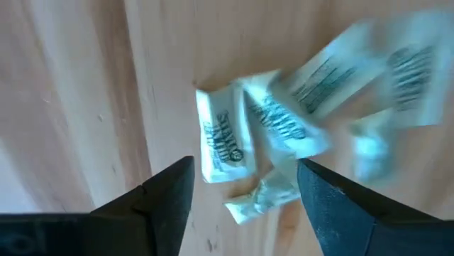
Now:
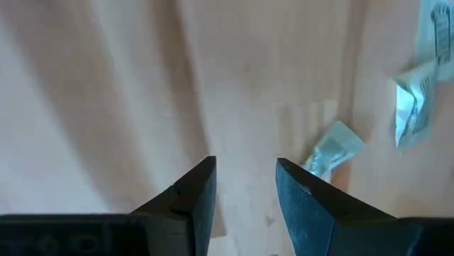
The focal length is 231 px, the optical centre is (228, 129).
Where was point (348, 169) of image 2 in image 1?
[299, 208]
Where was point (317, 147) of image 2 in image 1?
[264, 180]
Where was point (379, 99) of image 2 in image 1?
[337, 140]
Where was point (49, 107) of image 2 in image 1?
out of view
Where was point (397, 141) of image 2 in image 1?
hidden
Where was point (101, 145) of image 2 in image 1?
[31, 137]
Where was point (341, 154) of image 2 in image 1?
[291, 192]
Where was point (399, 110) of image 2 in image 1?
[359, 155]
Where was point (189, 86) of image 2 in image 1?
[131, 92]
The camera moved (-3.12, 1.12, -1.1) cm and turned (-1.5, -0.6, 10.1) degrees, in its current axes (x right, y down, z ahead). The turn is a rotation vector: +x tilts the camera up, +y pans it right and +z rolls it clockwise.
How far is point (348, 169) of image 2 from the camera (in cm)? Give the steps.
Match in image 1: (299, 208)
Lens distortion: small
With the camera's turn undone = (299, 208) rotated by (1.5, 0.6, -10.1) degrees = (313, 188)
Disparity in x = 313 - 348 = -35 px
Pixels from centre = 313 - 228 = 85 px
Depth = (focal length × move right - pixels from centre × move ahead) / disparity = (231 × (-3.12) - 85 × (-1.1)) / (-35) = (-720.72 - (-93.5)) / (-35) = -627.22 / (-35) = 17.9 cm
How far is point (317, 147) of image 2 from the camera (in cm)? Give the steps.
Match in image 1: (264, 180)
Lens distortion: small
With the camera's turn undone = (264, 180) rotated by (1.5, 0.6, -10.1) degrees = (274, 167)
Disparity in x = 274 - 317 = -43 px
Pixels from centre = 274 - 228 = 46 px
Depth = (focal length × move right - pixels from centre × move ahead) / disparity = (231 × (-3.12) - 46 × (-1.1)) / (-43) = (-720.72 - (-50.6)) / (-43) = -670.12 / (-43) = 15.6 cm
